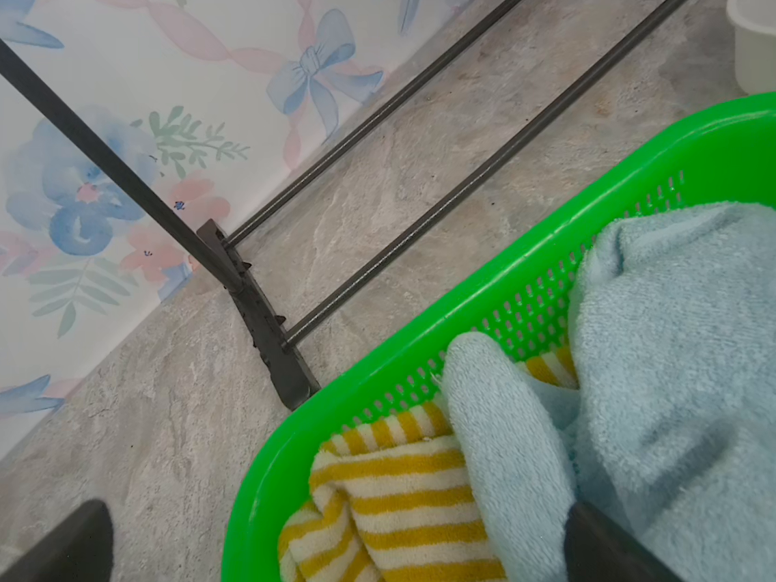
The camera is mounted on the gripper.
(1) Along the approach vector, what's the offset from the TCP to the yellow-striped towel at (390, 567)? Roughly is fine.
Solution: Roughly 0.07 m
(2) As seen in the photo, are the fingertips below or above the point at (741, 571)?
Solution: Above
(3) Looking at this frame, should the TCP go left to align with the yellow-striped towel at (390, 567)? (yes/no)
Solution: No
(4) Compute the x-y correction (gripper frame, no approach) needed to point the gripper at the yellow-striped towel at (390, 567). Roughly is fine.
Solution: 0.02 m to the right; 0.13 m down
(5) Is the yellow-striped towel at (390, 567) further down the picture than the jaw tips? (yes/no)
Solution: Yes
